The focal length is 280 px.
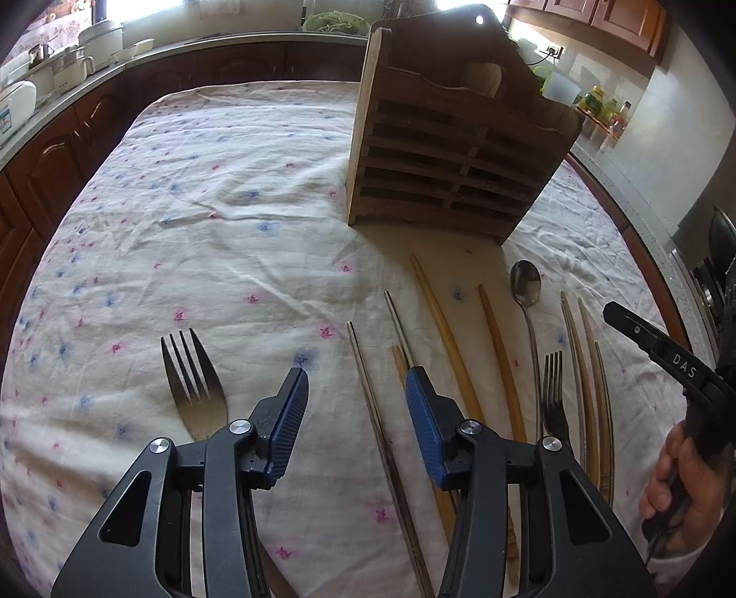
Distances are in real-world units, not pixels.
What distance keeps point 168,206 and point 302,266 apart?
13.1 cm

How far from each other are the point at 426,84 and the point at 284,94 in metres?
0.312

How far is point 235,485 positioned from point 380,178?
0.176m

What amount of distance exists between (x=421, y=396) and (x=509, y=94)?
22.4 cm

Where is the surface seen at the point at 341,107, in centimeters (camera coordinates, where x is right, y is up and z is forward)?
(-1.8, 26.3, 32.0)

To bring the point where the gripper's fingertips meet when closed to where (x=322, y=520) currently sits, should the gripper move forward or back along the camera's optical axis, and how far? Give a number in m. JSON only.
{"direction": "back", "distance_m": 0.029}

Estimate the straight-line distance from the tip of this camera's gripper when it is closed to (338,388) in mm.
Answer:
14

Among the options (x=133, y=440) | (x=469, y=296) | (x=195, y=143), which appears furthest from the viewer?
(x=195, y=143)

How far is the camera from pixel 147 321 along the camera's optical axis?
0.136 metres

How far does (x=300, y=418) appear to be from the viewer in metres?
0.104

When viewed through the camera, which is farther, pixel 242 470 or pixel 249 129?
pixel 249 129

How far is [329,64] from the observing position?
79.7cm

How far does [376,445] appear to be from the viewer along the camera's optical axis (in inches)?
4.96

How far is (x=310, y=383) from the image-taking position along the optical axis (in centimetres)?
13.7

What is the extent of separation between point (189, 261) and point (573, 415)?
28.8cm

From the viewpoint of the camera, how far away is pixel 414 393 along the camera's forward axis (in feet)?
0.343

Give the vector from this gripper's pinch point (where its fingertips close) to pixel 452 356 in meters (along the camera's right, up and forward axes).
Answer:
(0.058, 0.003, 0.027)

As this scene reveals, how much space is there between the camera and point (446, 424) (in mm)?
81

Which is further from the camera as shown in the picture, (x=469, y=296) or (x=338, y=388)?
(x=469, y=296)

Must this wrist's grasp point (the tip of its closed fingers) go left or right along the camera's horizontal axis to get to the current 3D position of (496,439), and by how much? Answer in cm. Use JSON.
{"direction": "right", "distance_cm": 4.3}

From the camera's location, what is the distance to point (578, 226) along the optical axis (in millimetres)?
289

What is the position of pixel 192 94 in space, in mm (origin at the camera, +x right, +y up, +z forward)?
(-250, 320, 298)

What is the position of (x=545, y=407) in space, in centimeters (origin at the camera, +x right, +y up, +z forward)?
(12.8, -7.1, 14.9)

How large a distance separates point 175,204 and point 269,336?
0.144 meters

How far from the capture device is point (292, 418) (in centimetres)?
9.4

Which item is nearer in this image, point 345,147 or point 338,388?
point 338,388

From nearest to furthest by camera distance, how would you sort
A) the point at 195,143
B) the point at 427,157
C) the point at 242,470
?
the point at 242,470
the point at 427,157
the point at 195,143
